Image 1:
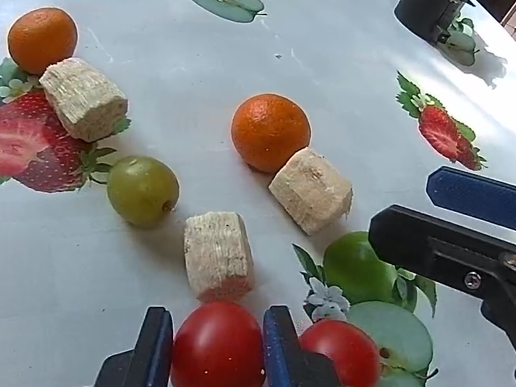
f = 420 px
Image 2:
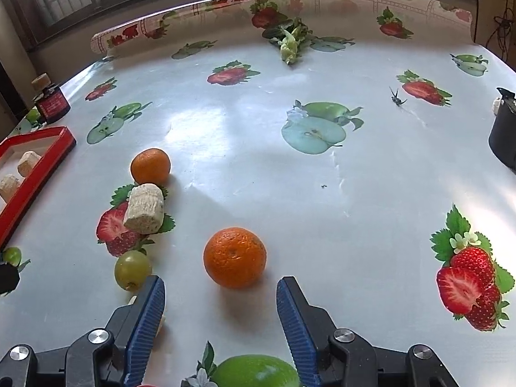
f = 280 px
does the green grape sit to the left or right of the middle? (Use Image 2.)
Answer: left
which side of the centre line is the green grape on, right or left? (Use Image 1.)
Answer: left
